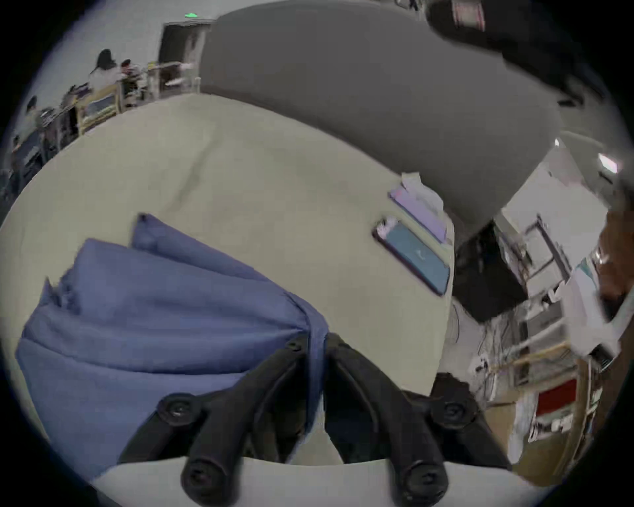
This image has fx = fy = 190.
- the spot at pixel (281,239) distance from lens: 0.222 m.
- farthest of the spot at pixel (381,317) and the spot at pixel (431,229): The spot at pixel (431,229).
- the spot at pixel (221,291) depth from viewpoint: 0.135 m.
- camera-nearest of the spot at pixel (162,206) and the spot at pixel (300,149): The spot at pixel (162,206).
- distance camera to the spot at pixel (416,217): 0.348 m.
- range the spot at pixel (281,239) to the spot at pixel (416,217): 0.283 m.
